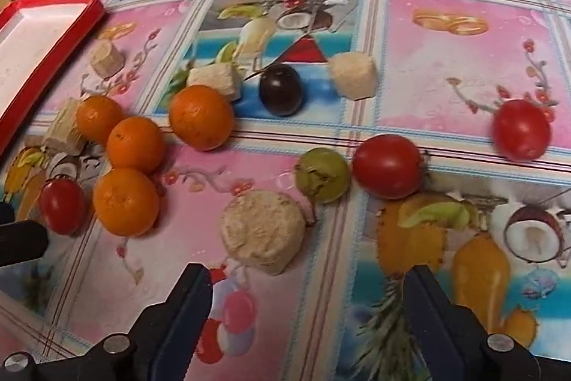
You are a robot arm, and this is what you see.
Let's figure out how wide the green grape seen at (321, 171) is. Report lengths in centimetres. Maybe 2.5 centimetres.
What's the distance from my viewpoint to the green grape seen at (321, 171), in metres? I'd estimate 0.161 metres.
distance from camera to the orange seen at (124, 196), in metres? I'd estimate 0.168 metres.
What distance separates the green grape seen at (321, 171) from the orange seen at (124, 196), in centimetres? roughly 9.8 centimetres
